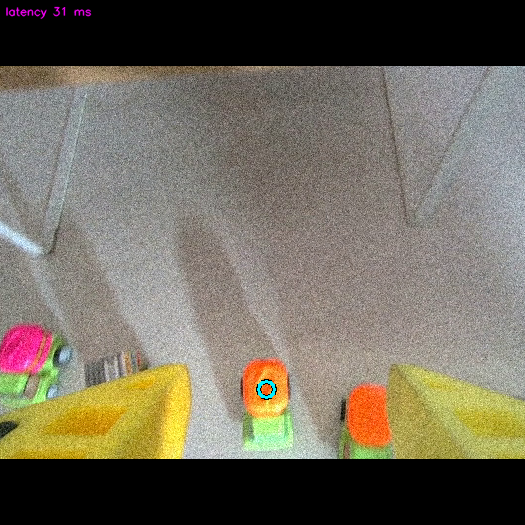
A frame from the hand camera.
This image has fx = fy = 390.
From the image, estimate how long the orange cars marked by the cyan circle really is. 2.1 inches
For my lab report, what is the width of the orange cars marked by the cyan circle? 1.0 inches
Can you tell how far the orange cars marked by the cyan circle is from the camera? 8.3 inches
